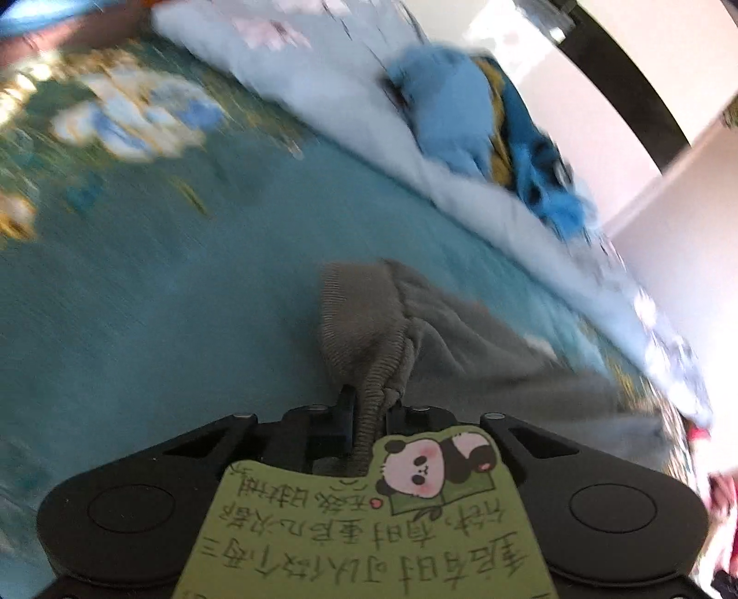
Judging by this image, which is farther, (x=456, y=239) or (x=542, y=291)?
(x=542, y=291)

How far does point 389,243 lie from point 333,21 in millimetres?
531

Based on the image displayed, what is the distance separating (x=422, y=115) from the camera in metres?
0.40

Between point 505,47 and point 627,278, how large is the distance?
127.9cm

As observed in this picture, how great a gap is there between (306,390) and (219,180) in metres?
0.19

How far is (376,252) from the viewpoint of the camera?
0.31m

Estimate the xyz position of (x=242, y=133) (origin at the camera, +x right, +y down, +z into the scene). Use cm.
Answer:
(-13.9, -18.3, 31.2)

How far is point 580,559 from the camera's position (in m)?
0.04

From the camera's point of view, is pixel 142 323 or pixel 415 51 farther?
pixel 415 51

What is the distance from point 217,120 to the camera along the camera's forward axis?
11.96 inches

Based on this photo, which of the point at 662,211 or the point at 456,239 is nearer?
the point at 456,239

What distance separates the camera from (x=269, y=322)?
0.676ft

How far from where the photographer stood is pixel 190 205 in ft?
0.73

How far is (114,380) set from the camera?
0.13m

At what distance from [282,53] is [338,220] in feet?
0.89

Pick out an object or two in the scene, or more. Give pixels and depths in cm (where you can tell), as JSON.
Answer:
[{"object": "teal flowered bedspread", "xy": [162, 299], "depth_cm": 17.2}, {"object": "grey garment", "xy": [365, 322]}]

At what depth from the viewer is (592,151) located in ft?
4.67

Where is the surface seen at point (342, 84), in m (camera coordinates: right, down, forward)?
(-0.042, -0.288, 0.378)
